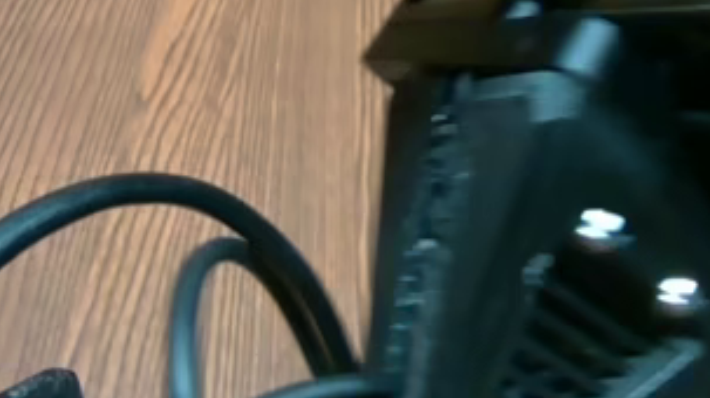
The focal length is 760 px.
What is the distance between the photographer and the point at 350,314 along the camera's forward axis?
1.551ft

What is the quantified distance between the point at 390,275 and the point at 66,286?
1.331ft

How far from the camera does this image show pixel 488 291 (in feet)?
0.337

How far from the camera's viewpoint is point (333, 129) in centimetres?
57.5

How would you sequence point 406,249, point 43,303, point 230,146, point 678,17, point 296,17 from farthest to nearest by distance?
1. point 296,17
2. point 230,146
3. point 43,303
4. point 406,249
5. point 678,17

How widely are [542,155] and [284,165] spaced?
46.3 cm

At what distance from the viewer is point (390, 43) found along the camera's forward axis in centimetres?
14.9

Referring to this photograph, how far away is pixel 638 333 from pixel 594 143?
0.038 m

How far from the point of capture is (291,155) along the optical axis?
1.835 feet

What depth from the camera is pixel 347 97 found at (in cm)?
60.1

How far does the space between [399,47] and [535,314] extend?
6.1 cm

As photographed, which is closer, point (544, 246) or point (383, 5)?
point (544, 246)

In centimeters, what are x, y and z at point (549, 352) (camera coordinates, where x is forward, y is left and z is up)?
(11.3, -2.9, -2.3)

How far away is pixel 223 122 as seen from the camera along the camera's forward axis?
1.905ft

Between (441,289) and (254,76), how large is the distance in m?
0.526

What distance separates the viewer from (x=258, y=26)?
654mm

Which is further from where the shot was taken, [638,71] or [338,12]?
[338,12]

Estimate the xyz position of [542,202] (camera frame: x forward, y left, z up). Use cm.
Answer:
(9.9, -2.5, 0.0)

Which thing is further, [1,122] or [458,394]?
[1,122]

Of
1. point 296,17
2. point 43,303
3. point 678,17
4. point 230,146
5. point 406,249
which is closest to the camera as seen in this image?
point 678,17

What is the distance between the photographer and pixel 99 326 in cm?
47.2

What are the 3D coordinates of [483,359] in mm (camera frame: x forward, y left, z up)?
(106, -18, -22)

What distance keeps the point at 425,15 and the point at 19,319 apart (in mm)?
402
